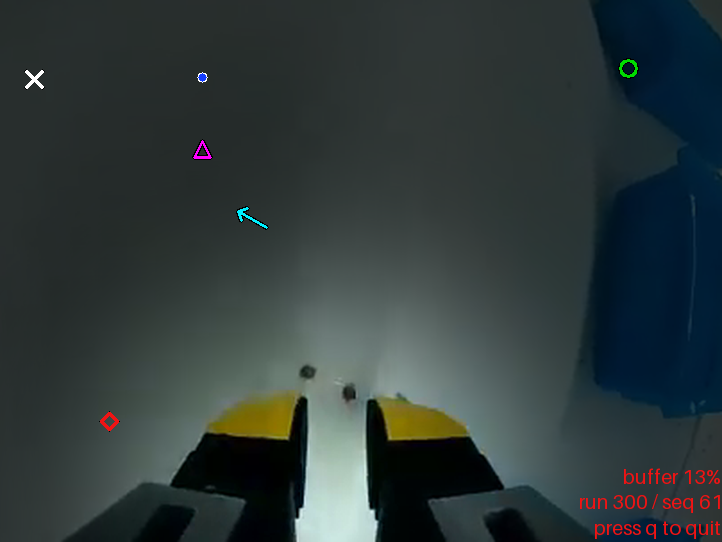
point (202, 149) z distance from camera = 131mm.
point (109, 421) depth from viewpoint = 116mm.
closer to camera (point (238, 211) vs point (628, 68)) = Point (238, 211).
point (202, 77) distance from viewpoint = 132mm.
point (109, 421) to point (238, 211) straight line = 99mm.
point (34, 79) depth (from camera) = 112mm.
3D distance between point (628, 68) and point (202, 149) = 262mm.
